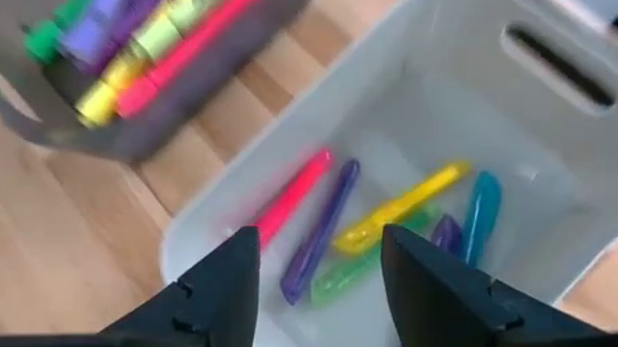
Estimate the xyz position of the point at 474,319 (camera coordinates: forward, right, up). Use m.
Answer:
(0.065, 0.024, -0.022)

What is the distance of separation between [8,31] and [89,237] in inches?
6.36

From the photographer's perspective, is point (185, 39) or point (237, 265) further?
point (185, 39)

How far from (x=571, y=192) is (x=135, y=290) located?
0.255 metres

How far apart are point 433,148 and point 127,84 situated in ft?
0.618

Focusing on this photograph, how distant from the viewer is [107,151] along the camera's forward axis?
0.786 ft

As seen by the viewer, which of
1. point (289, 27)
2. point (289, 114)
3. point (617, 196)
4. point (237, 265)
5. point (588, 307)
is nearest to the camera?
point (237, 265)

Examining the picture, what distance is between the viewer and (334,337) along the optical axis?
237 millimetres

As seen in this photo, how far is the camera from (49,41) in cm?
26.9

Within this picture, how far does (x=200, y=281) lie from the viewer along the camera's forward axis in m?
0.072

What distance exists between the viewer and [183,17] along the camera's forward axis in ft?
0.824

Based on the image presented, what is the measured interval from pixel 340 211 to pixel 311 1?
140 mm

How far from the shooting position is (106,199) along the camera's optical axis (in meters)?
0.265

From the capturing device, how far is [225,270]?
0.077 m

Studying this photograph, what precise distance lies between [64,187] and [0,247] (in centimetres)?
5.5

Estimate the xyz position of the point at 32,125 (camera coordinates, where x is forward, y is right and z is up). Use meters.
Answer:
(0.202, -0.136, 0.024)

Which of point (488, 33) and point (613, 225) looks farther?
point (488, 33)

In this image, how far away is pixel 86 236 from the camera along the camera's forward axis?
0.855 feet

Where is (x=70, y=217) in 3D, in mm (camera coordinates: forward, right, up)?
(264, -152, -28)

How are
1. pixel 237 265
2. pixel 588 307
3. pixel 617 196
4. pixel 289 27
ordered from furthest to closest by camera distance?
pixel 289 27 → pixel 588 307 → pixel 617 196 → pixel 237 265

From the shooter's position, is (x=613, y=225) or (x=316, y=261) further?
(x=316, y=261)

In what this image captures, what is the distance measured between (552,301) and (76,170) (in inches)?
10.77

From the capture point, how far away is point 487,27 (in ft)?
0.689
